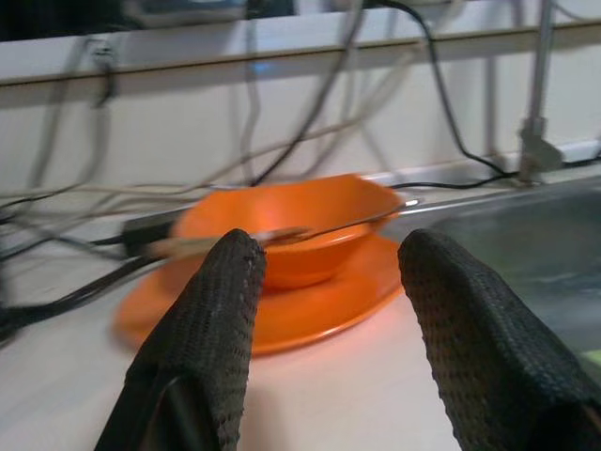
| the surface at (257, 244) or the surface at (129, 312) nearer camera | The surface at (257, 244). |
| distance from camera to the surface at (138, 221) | 17 in. |
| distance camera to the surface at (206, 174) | 19 in. |
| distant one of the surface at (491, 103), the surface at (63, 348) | The surface at (491, 103). |
